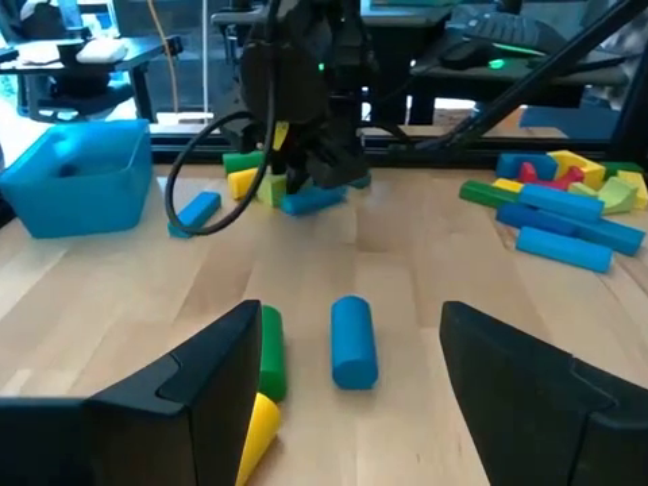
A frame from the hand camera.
How far back is the point at (81, 242) relative to the point at (138, 340), as seen by the camera?
~11.3 centimeters.
How far back is the point at (134, 216) relative to the point at (632, 359), as seen by the camera?
~14.2 centimeters.
How far back is the point at (280, 378) relative to the point at (509, 408), as seen by the camera?
~18.6 centimeters.
From the camera, how far is the point at (455, 184)?
~54.3 centimeters.
Not the pixel distance, the real one: how far is the point at (509, 408) from the point at (455, 184)?
~49.3 centimeters.
